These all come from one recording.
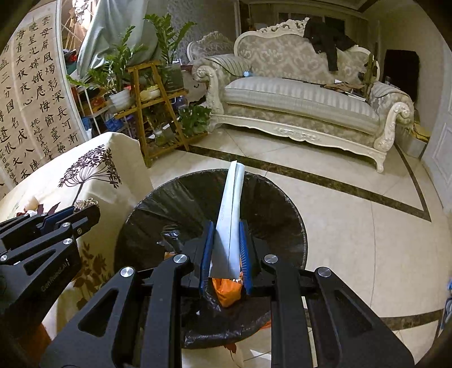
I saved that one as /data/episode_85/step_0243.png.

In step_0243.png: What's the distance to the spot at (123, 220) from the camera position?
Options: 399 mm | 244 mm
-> 244 mm
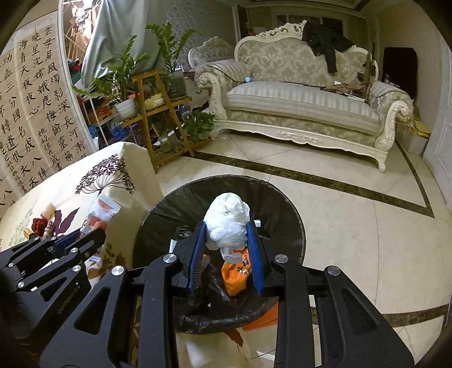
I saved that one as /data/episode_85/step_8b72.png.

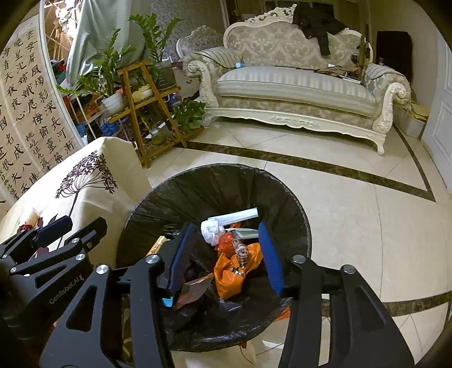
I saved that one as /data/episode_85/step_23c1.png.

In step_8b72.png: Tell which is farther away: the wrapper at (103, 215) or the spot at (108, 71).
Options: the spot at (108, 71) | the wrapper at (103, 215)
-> the spot at (108, 71)
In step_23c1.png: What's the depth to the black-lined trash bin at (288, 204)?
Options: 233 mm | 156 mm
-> 233 mm
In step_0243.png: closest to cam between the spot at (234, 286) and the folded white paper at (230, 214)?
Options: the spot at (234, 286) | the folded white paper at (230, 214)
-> the folded white paper at (230, 214)
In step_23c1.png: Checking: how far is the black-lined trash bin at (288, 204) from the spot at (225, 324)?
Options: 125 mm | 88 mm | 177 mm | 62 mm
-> 177 mm
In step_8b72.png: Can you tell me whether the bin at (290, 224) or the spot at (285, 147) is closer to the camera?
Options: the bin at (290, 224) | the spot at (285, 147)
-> the bin at (290, 224)
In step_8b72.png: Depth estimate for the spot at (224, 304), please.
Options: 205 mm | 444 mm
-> 205 mm
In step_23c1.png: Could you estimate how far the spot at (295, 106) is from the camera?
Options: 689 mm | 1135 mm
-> 1135 mm
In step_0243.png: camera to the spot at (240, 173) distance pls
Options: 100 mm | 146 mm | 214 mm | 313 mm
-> 146 mm
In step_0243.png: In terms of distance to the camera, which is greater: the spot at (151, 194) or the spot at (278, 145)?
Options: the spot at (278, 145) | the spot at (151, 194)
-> the spot at (278, 145)
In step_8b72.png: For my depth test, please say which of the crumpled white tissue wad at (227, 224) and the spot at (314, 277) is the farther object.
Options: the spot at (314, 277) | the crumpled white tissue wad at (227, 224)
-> the crumpled white tissue wad at (227, 224)
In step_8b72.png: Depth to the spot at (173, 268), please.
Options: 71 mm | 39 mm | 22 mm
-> 71 mm
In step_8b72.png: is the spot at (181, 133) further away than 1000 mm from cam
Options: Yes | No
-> Yes
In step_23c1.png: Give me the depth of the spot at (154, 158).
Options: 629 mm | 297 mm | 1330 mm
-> 1330 mm
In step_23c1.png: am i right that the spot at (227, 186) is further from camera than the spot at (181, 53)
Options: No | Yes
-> No
